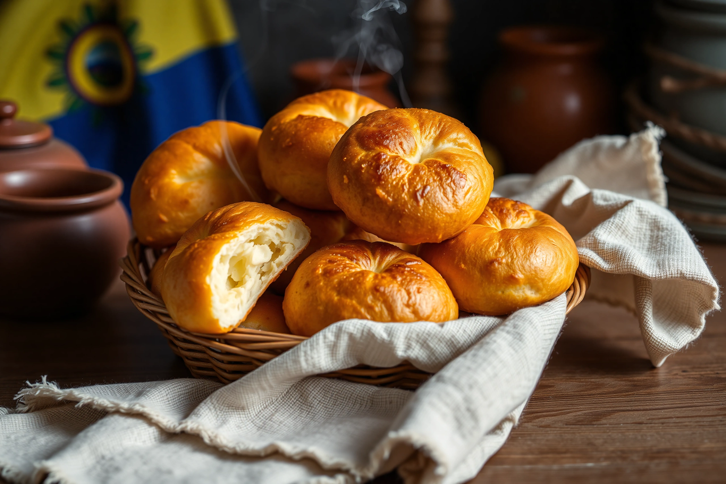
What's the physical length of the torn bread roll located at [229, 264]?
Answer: 3.6 in or so.
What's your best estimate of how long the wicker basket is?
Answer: 10.2 in or so.
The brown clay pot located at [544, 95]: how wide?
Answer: I'd put it at 6.4 in.
